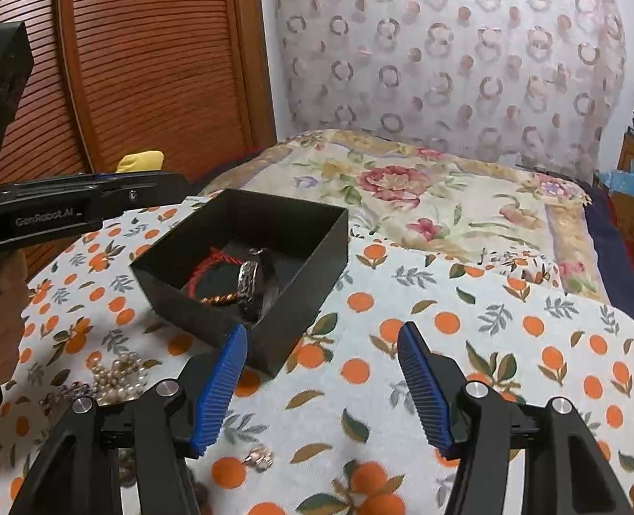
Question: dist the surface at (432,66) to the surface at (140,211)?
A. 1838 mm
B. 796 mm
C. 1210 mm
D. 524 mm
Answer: A.

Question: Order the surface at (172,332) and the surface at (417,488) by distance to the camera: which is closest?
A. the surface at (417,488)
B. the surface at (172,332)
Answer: A.

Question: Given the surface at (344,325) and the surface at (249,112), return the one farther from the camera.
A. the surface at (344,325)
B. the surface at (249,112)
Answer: B.

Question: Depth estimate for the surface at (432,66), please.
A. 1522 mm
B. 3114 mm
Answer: A.

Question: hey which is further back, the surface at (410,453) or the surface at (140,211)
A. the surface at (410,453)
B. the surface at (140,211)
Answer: B.

